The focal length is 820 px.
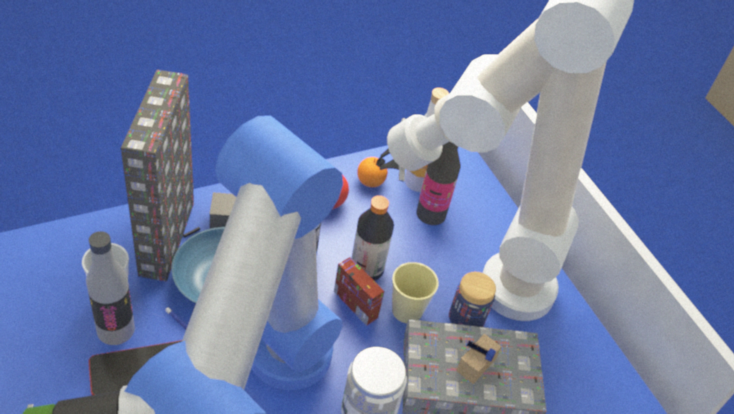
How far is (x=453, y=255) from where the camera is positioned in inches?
60.64

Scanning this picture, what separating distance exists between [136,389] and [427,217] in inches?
32.73

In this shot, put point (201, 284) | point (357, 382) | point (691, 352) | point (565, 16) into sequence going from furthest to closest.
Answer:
point (201, 284) → point (691, 352) → point (357, 382) → point (565, 16)

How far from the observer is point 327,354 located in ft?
4.333

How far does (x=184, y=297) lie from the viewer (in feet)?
4.598

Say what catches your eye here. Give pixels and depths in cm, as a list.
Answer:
- box [358,291]: 137.5 cm
- bolt [481,350]: 128.0 cm
- bottle [109,292]: 122.3 cm

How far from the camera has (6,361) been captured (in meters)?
1.281

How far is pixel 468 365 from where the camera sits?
1.275 metres

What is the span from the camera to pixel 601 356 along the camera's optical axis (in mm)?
1427

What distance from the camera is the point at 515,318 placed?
144.9cm

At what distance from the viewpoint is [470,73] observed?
1.243m

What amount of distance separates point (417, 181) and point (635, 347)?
510 millimetres

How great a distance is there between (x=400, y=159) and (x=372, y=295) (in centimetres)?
22.8

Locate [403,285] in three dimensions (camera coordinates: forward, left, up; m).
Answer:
(1.431, -0.063, -0.137)

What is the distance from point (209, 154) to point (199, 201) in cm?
141.3

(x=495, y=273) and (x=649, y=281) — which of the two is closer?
(x=649, y=281)

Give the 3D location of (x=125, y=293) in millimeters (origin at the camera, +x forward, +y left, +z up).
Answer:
(1255, 369, -132)

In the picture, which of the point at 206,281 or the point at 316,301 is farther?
the point at 316,301
